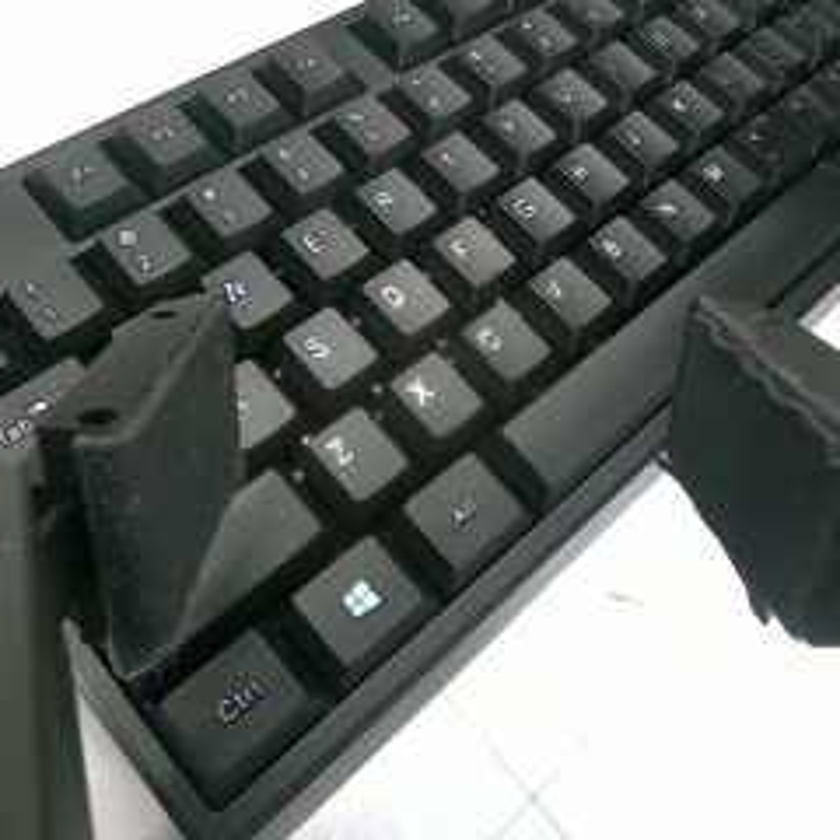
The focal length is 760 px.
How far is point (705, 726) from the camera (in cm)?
13.8
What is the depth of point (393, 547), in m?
0.130
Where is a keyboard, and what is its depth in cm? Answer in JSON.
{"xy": [460, 187], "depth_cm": 16.0}
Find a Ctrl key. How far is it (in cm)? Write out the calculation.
Pixel: (243, 708)
Edge pixels: (182, 762), (287, 670)
Apparent size = √((287 − 182)² + (762 − 670)²) = 140 px
Real size ≈ 2.0 cm
Depth = focal length × real size ÷ apparent size = 760 × 2.0 ÷ 140 = 10.9 cm
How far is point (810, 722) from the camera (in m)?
0.141
